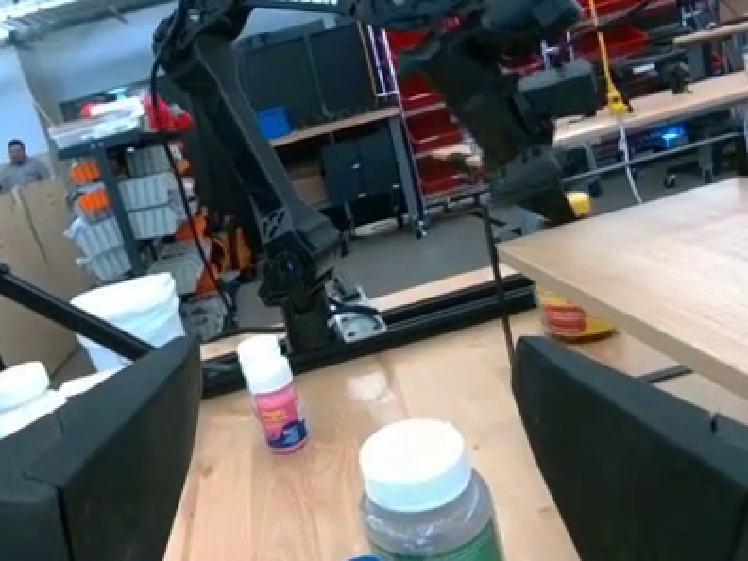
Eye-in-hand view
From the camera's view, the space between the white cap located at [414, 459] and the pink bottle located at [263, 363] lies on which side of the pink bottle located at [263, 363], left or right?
right

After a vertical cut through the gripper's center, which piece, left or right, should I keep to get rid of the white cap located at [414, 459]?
left

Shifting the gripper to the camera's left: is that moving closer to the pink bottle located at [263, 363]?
yes

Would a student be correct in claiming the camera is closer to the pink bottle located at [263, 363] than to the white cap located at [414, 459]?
no

